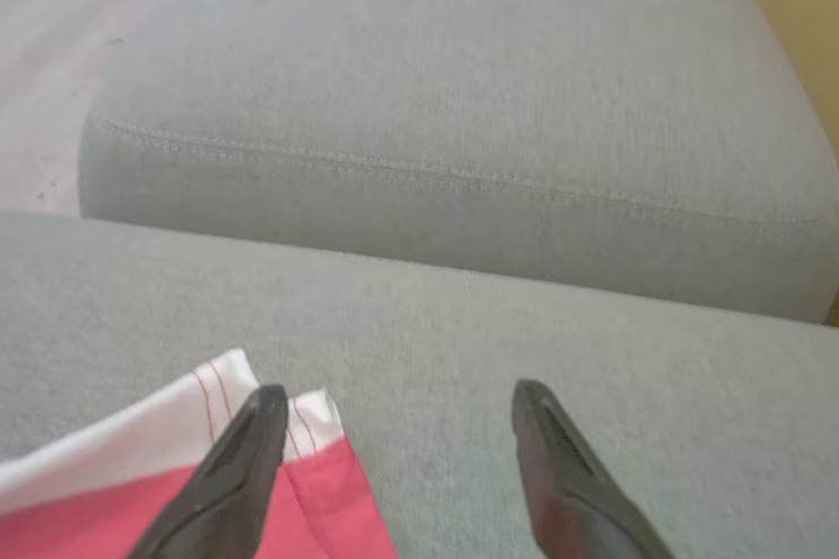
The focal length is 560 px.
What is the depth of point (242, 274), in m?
0.240
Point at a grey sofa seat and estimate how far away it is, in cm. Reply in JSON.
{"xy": [467, 83], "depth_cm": 37.1}
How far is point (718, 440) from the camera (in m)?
0.196
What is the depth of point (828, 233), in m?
0.358
